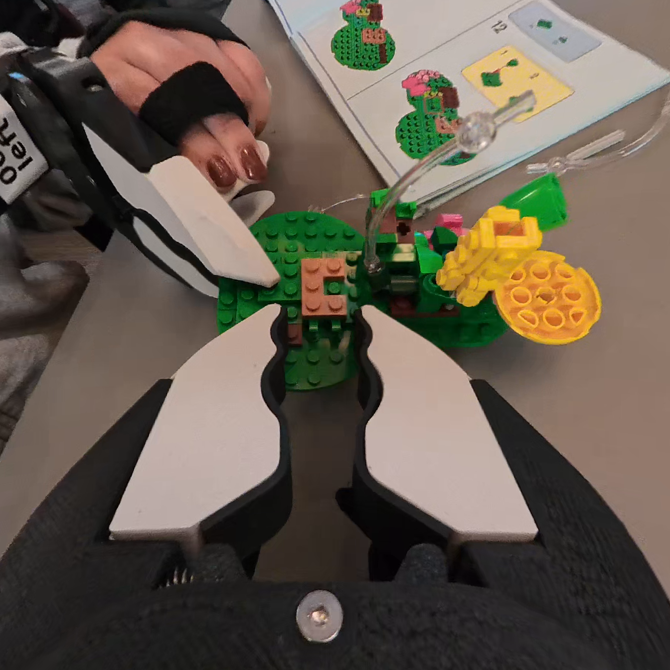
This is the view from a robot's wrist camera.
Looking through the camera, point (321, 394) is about 0.171 meters away.
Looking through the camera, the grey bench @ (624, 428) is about 0.133 meters away.
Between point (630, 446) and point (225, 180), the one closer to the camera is point (630, 446).
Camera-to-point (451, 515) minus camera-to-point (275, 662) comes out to 0.020 meters.
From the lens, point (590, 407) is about 0.138 meters away.
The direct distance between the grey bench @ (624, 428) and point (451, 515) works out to 0.100 meters.
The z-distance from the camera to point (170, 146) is 0.142 meters.
